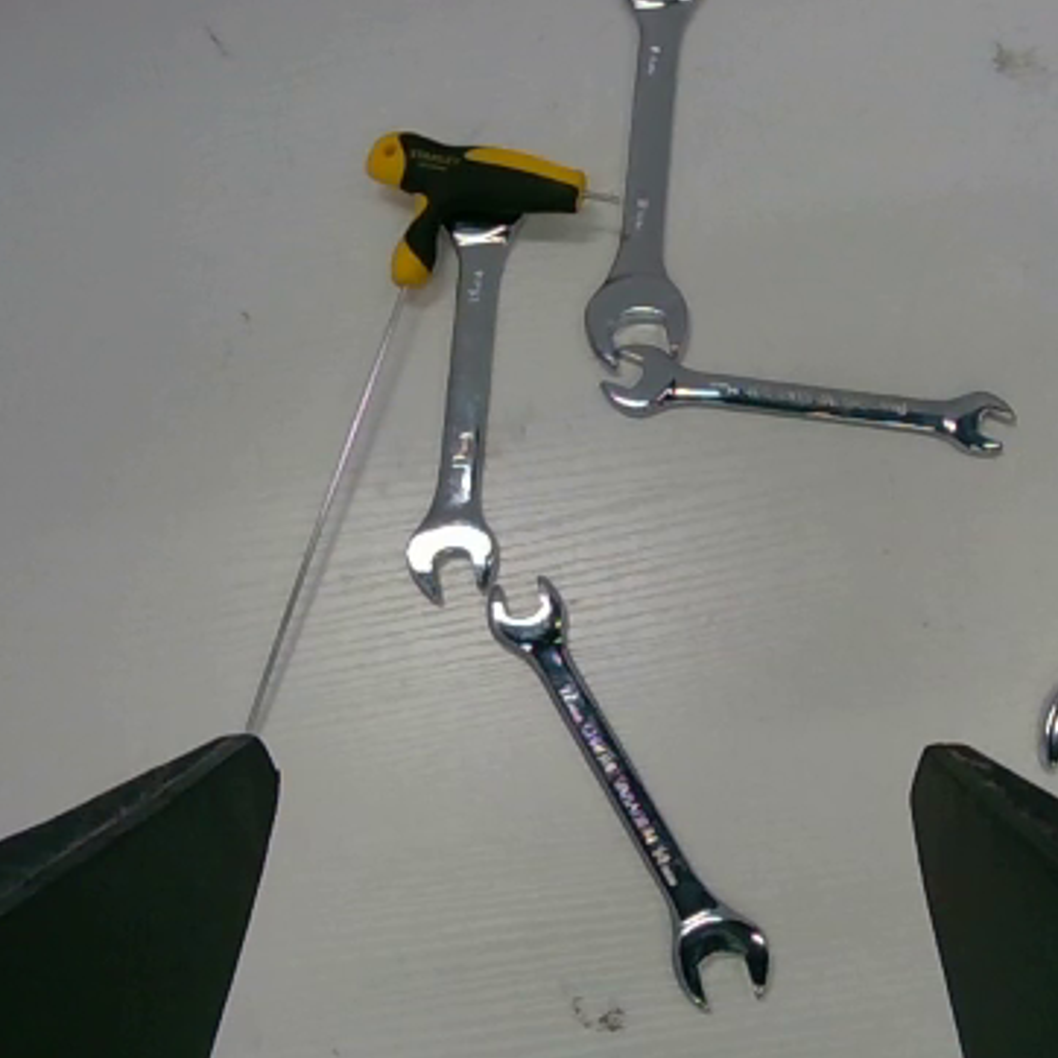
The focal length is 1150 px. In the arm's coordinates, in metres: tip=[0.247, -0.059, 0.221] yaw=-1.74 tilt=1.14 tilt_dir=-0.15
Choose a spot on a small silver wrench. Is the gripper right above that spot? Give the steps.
Small silver wrench: at (673, 384)
Where the gripper would land: (640, 861)
Gap right in the image ~ 0.010 m
Gap up in the image ~ 0.157 m
Image right, in the arm's axes = (cos(yaw), sin(yaw)) = (cos(-1.74), sin(-1.74)) = (-0.168, -0.986)
Image up, in the arm's axes = (-sin(yaw), cos(yaw)) = (0.986, -0.168)
Move = gap right * image right + gap up * image up = 0.010 * (-0.168, -0.986) + 0.157 * (0.986, -0.168) = (0.153, -0.036) m
Goal = tip + move = (0.247, -0.059) + (0.153, -0.036) = (0.400, -0.095) m
Length of the move = sqrt(0.153**2 + (-0.036)**2) = 0.157 m
Lined up (within 0.02 m)? 0.157 >= 0.02, so no
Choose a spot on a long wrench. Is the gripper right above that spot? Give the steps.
Long wrench: at (451, 530)
Where the gripper would land: (640, 861)
Gap right in the image ~ -0.063 m
Gap up in the image ~ 0.107 m
Image right, in the arm's axes = (cos(yaw), sin(yaw)) = (cos(-1.74), sin(-1.74)) = (-0.168, -0.986)
Image up, in the arm's axes = (-sin(yaw), cos(yaw)) = (0.986, -0.168)
Move = gap right * image right + gap up * image up = -0.063 * (-0.168, -0.986) + 0.107 * (0.986, -0.168) = (0.116, 0.044) m
Goal = tip + move = (0.247, -0.059) + (0.116, 0.044) = (0.363, -0.015) m
Length of the move = sqrt(0.116**2 + 0.044**2) = 0.124 m
Lined up (within 0.02 m)? 0.124 >= 0.02, so no
